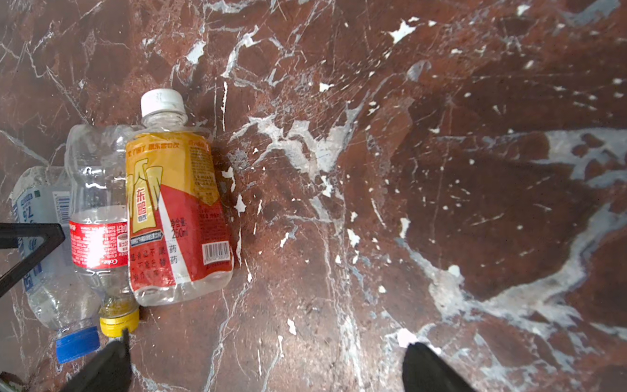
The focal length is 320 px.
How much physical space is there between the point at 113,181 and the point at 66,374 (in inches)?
9.61

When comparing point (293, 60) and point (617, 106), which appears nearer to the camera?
point (617, 106)

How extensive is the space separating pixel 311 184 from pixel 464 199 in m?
0.08

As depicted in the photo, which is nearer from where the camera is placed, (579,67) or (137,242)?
(579,67)

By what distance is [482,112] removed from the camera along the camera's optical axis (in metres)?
0.17

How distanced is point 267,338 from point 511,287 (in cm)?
13.9

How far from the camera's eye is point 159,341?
25.5 centimetres

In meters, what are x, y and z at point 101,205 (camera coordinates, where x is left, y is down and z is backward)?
(0.152, 0.007, -0.207)

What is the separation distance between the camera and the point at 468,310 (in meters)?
0.17

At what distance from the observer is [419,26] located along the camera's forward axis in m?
0.18

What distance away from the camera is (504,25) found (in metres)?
0.16

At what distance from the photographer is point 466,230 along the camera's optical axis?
17.0 cm

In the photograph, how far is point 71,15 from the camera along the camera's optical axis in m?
0.32

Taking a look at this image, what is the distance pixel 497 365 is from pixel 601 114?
111 mm

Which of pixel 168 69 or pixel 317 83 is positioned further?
pixel 168 69

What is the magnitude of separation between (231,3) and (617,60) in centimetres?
21.9

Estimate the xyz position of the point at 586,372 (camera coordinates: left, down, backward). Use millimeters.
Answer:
(-109, 66, -154)

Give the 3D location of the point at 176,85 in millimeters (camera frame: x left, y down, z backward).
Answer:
(118, -88, -251)

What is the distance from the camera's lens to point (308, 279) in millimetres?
203

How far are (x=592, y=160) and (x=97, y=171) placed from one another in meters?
0.27

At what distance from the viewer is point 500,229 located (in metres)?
0.17

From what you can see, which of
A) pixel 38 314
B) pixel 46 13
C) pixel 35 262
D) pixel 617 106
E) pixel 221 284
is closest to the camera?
pixel 617 106

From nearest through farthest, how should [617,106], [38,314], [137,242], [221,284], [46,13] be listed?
[617,106], [137,242], [221,284], [38,314], [46,13]
